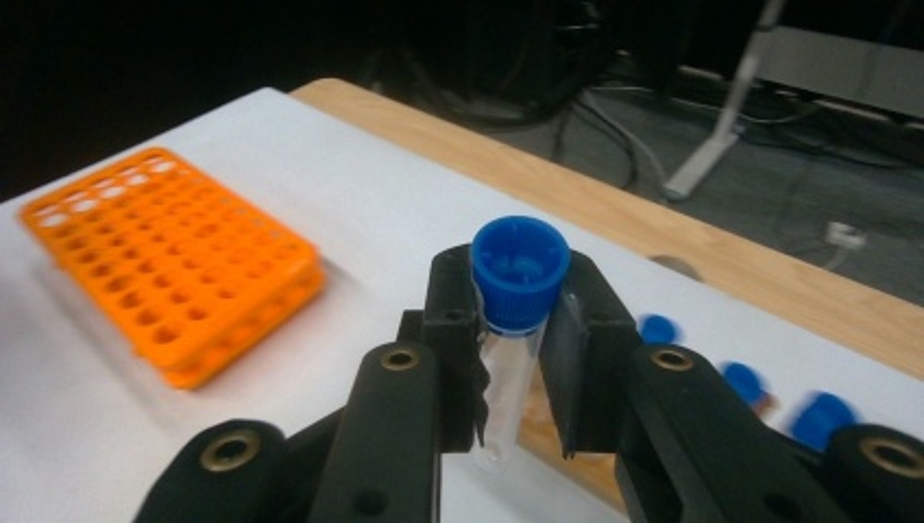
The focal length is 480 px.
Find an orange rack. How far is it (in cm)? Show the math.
Location: (164, 262)
Opposite edges: (105, 310), (235, 193)
Size in pixels = √((235 − 105)² + (310 − 193)²) = 175 px
True size ≈ 12.5 cm
Distance = focal length × true size ÷ size in pixels = 480 × 12.5 ÷ 175 = 34.3 cm
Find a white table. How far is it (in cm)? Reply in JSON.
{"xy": [360, 205], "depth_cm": 44.9}
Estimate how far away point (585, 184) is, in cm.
49.4
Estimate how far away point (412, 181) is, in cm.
47.2
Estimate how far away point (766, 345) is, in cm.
32.6
